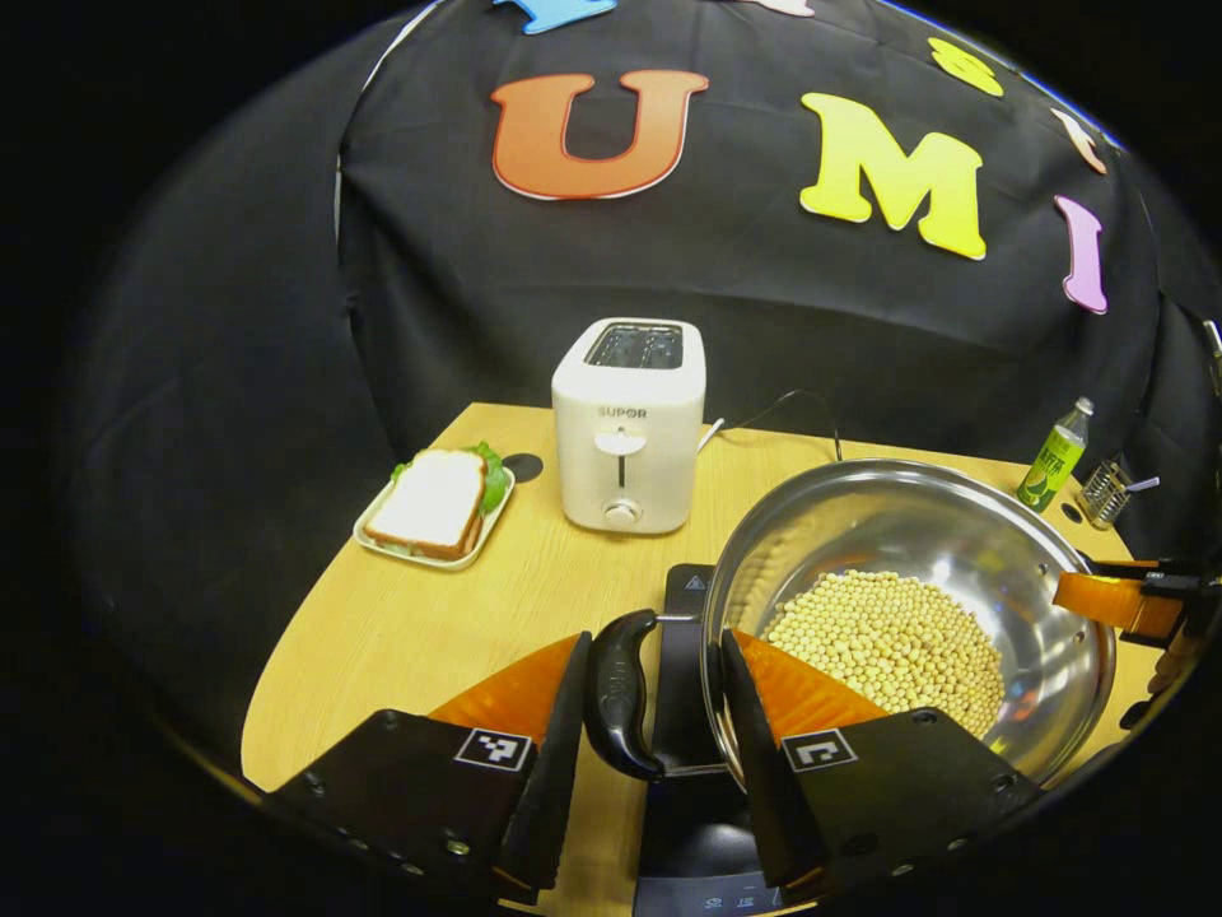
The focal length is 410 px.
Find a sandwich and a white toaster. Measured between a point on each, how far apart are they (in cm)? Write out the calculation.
Sandwich: pixel (448, 488), depth ≈ 33.0 cm
White toaster: pixel (629, 377), depth ≈ 29.2 cm
Offset across the image ≈ 19.6 cm
Depth offset = 33.0 - 29.2 = 3.8 cm
Distance = √(offset across the image² + depth offset²) = √(19.6² + 3.8²) = 20.0 cm
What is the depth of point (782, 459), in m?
0.497
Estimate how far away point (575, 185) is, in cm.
41.3
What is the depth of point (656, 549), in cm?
35.5
